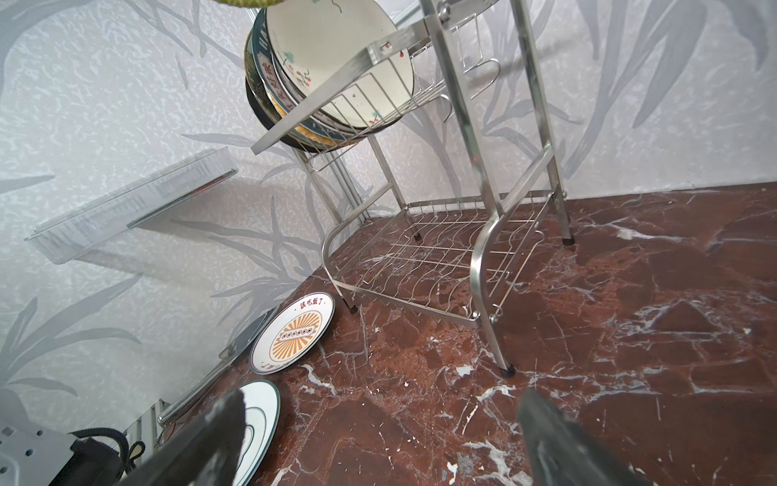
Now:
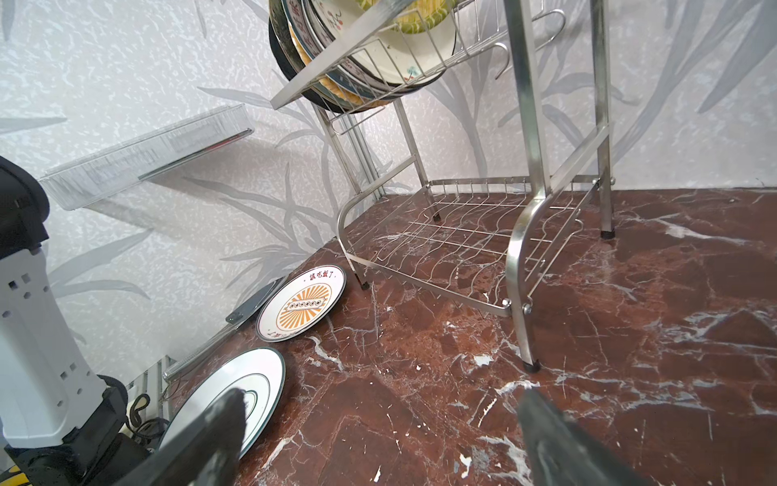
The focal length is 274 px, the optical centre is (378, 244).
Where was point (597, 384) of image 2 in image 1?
[564, 382]
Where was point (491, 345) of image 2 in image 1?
[471, 355]
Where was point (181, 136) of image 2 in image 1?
[168, 183]
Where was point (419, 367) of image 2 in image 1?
[407, 383]
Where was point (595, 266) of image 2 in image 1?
[559, 272]
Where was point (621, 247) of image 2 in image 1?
[580, 252]
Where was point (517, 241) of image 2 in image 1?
[478, 257]
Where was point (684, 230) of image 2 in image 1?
[632, 232]
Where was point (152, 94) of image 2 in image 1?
[138, 144]
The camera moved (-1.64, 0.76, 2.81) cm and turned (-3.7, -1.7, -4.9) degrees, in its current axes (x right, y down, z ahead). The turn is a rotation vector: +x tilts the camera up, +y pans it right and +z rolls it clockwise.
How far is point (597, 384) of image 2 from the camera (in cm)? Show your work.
Match in image 1: (564, 382)
Lens distortion: small, but non-square pixels can throw off triangulation
Depth by eye ≈ 25.5 cm
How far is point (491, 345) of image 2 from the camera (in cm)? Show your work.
Match in image 1: (471, 355)
Lens distortion: small
Corrected for the turn = (471, 355) rotated by (3.7, 1.7, 4.9) degrees = (469, 344)
Parallax in x = 469 − 491 = -22 px
Pixels from centre = 469 − 378 = 91 px
Depth = (focal length × move right − pixels from centre × move ahead) / parallax = (274 × (-1.64) − 91 × 2.81) / (-22) = (-449.36 − 255.71) / (-22) = -705.07 / (-22) = 32.0 cm
